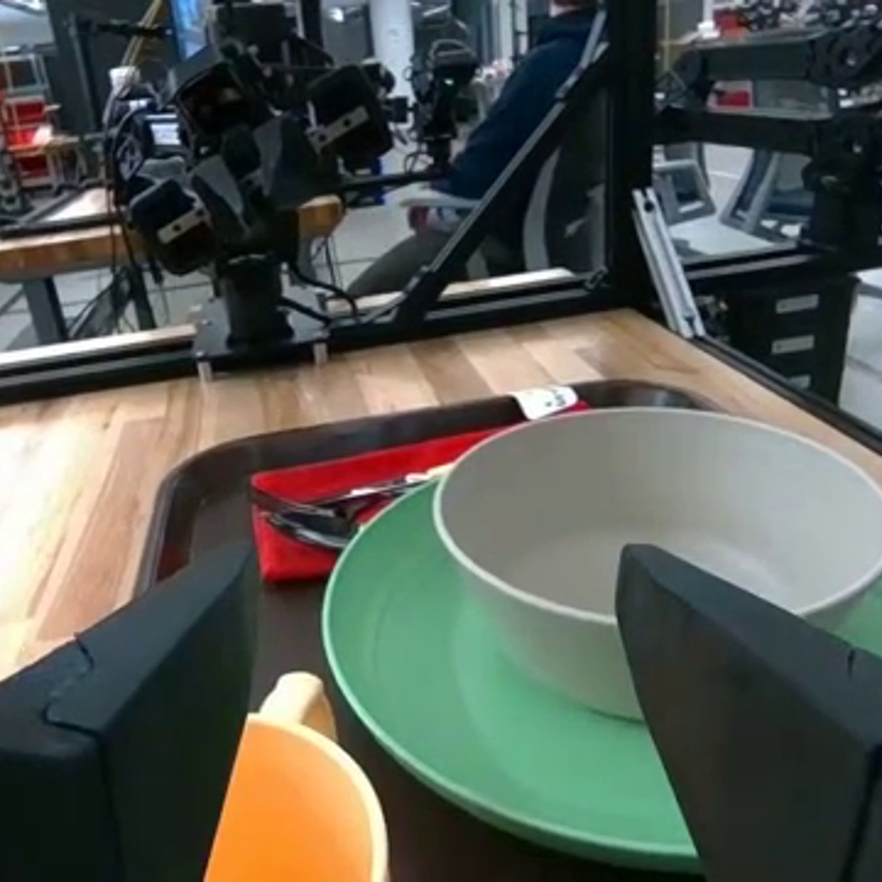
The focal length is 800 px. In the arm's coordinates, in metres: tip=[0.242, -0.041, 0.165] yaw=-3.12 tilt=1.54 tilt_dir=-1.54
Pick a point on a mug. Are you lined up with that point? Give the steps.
Mug: at (302, 797)
Spot straight below the gripper: below the picture
Error right in the picture ≈ -0.044 m
Error up in the picture ≈ 0.060 m
Picture right, in the arm's axes = (cos(yaw), sin(yaw)) = (cos(-3.12), sin(-3.12)) = (-1.000, -0.022)
Picture up, in the arm's axes = (-sin(yaw), cos(yaw)) = (0.022, -1.000)
Move = error right * picture right + error up * picture up = -0.044 * (-1.000, -0.022) + 0.060 * (0.022, -1.000) = (0.045, -0.059) m
Target = tip + move = (0.242, -0.041) + (0.045, -0.059) = (0.287, -0.100) m
Distance to move = sqrt(0.045^2 + (-0.059)^2) = 0.074 m
Lined up (within 0.02 m)? 0.074 >= 0.02, so no
